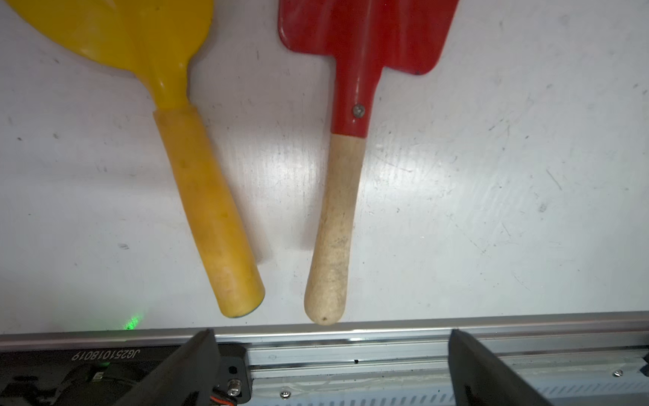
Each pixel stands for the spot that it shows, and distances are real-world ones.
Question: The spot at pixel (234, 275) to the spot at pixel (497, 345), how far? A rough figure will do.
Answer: about 10 inches

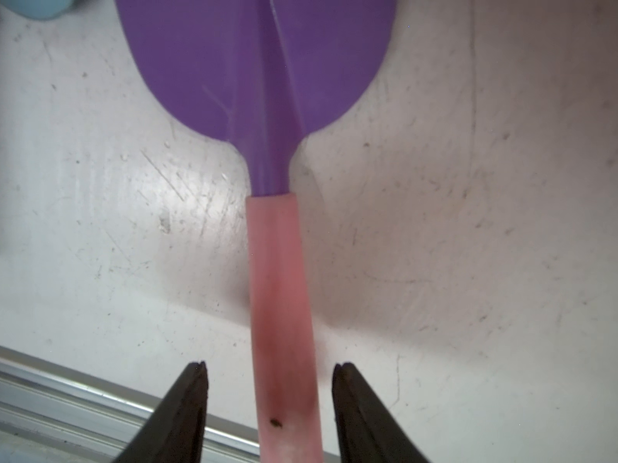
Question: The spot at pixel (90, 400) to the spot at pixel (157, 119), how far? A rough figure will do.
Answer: about 6 inches

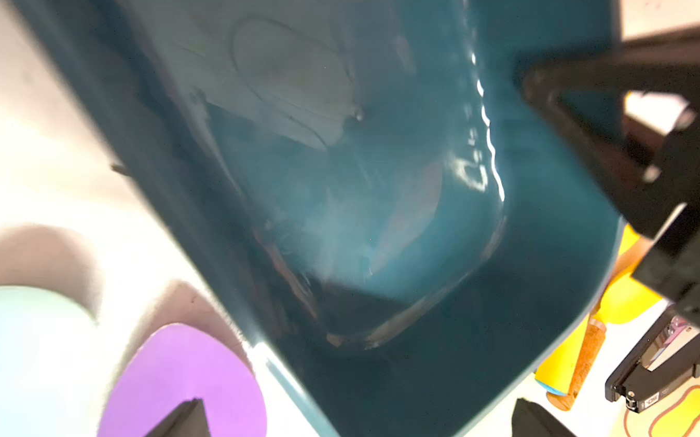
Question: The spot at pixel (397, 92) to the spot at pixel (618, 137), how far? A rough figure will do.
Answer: about 4 inches

